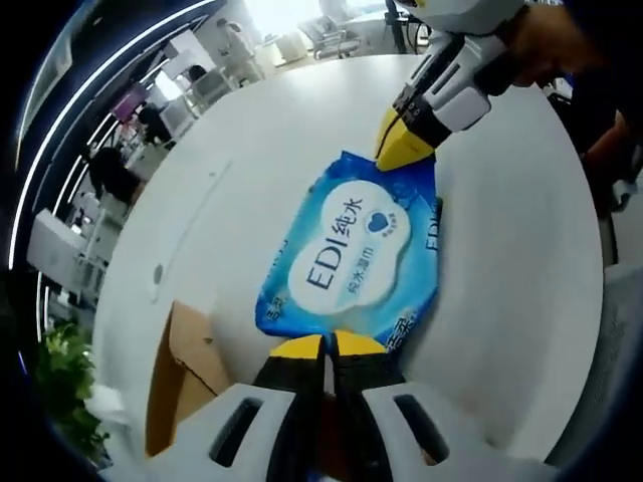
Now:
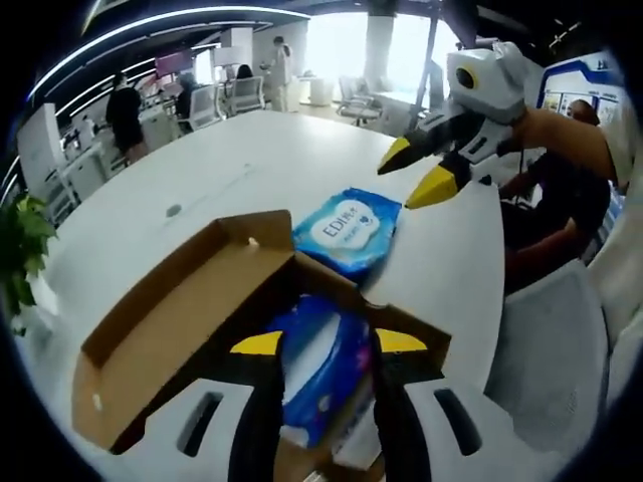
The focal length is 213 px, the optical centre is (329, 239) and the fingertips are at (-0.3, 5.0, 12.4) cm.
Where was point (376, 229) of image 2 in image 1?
[406, 237]
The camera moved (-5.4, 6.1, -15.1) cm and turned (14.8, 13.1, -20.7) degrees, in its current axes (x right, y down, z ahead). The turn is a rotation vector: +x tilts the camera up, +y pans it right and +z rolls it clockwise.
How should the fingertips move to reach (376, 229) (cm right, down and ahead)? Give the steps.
Same point in image 1: (406, 237)
Lens distortion: small
Corrected for the turn = (406, 237) rotated by (-14.8, -13.1, 20.7) degrees = (343, 310)
Disparity in y = 310 − 229 = 81 px
Pixels from centre = 310 − 239 = 71 px
Depth = (focal length × move down − pixels from centre × move ahead) / disparity = (213 × 6.1 − 71 × (-15.1)) / 81 = (1299.3 − (-1072.1)) / 81 = 2371.4 / 81 = 29.3 cm
Right of the camera = (x − centre x) × depth / focal length = (376 − 329) × 29.3 / 213 = 6.5 cm
Down from the camera = (y − centre y) × depth / focal length = (229 − 239) × 29.3 / 213 = -1.4 cm
Offset = (right, down, depth) − fingertips = (6.5, -1.4, 29.3) − (-0.3, 5.0, 12.4) = (6.8, -6.4, 16.9) cm
Between the fingers? no
